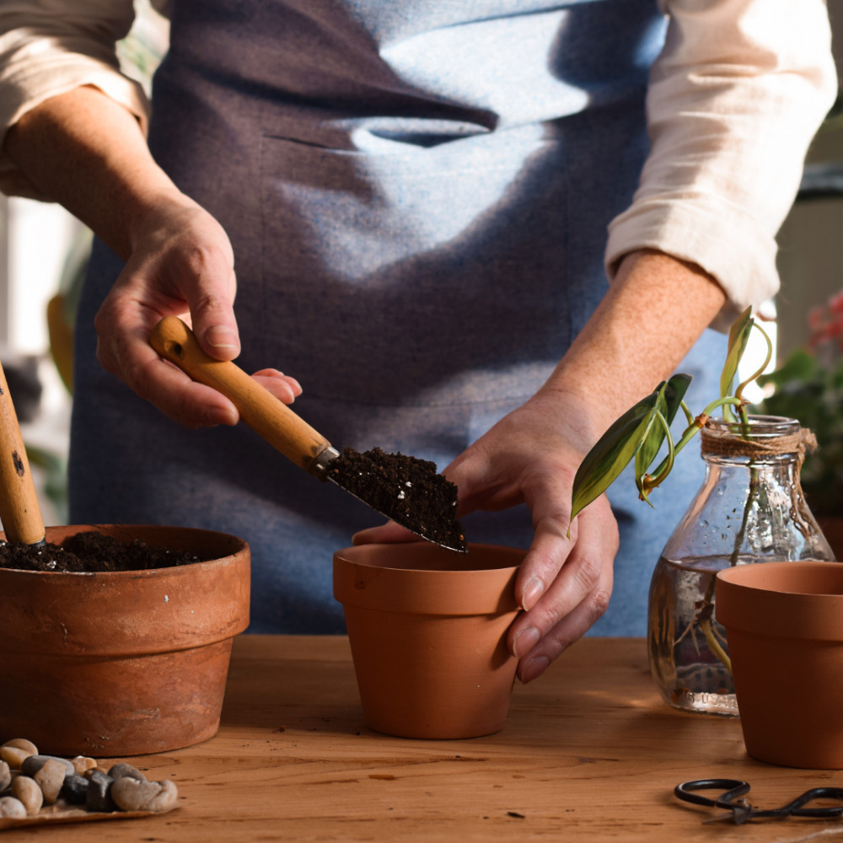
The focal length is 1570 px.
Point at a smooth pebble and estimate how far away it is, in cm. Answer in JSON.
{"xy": [40, 763], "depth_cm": 72.2}
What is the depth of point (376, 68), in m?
1.074
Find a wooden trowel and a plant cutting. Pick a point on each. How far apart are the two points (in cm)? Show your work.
Wooden trowel: at (314, 442), depth ≈ 82.3 cm
Plant cutting: at (716, 515), depth ≈ 84.4 cm
Offset in the image plane ≈ 21.8 cm
Depth offset = 84.4 − 82.3 = 2.1 cm
Distance = √(offset in the image plane² + depth offset²) = √(21.8² + 2.1²) = 21.9 cm
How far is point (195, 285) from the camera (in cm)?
87.8
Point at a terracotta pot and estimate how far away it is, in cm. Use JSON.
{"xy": [430, 635], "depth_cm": 78.8}
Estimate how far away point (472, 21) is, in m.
1.083
